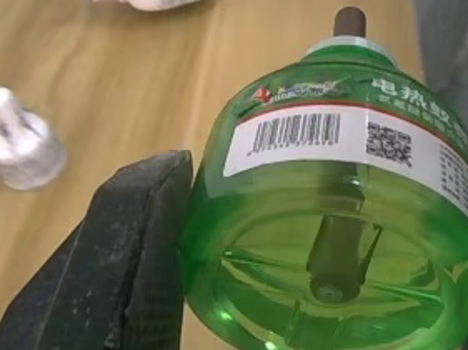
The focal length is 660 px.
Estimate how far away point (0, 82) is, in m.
0.34
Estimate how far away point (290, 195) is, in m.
0.08
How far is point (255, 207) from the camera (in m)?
0.08
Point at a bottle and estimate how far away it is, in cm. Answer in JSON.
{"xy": [337, 260], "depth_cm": 8.5}
